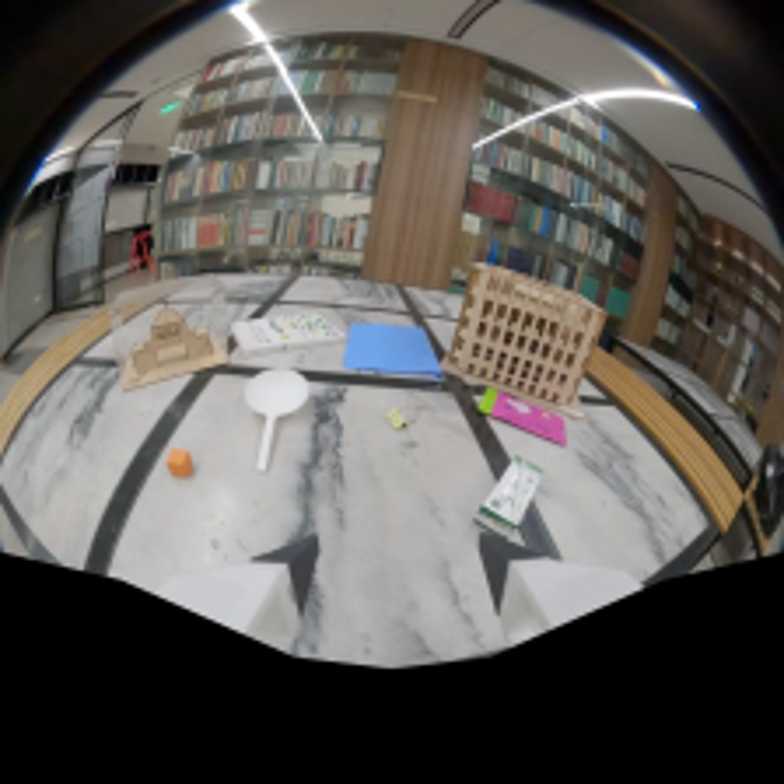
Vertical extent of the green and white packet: 4.1 centimeters.
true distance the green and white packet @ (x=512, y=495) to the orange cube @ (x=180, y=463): 45.2 centimeters.
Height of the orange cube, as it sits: 2.8 centimeters.
